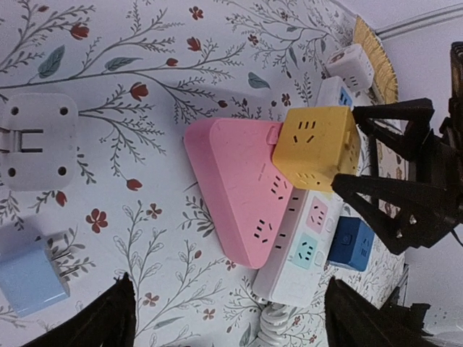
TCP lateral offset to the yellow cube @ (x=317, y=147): Right 67 mm
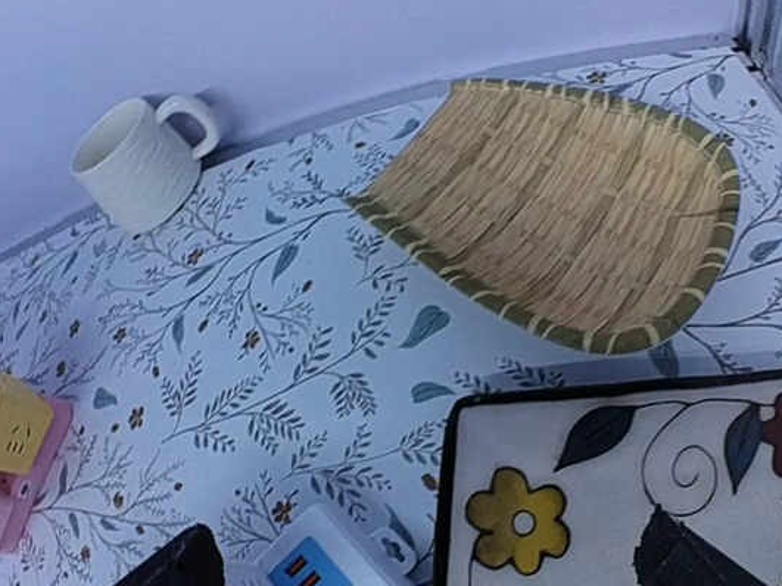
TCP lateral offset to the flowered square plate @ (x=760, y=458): Right 154 mm
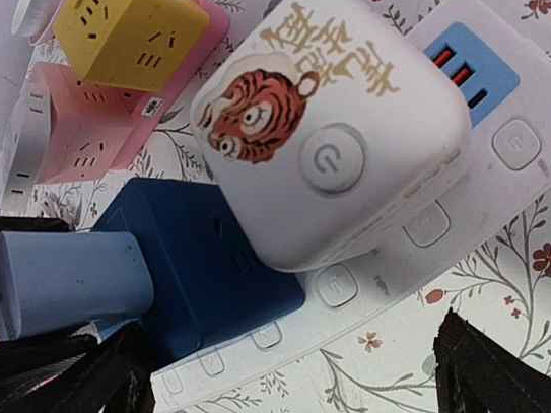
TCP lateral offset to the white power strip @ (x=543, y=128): Right 81 mm
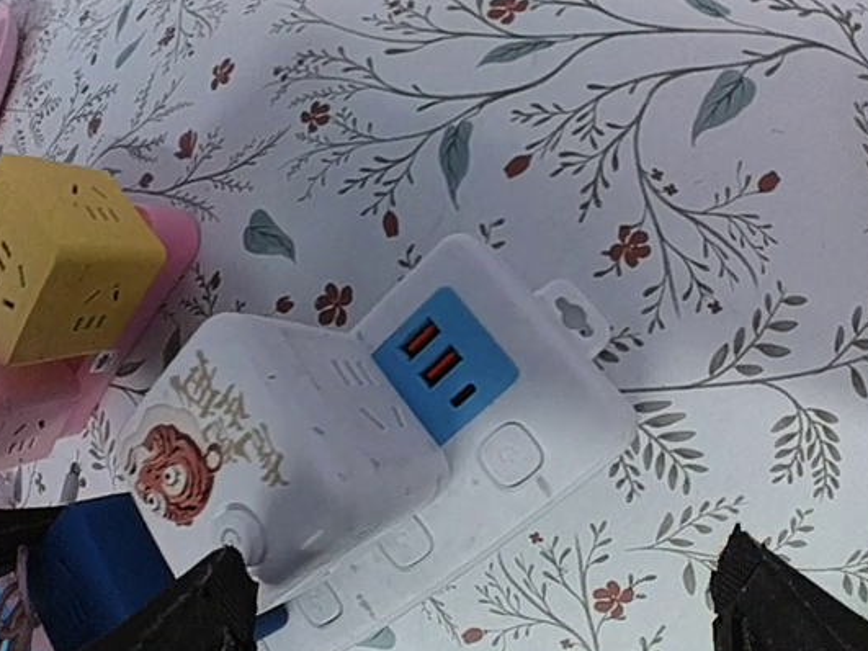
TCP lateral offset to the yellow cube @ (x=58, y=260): Left 136 mm
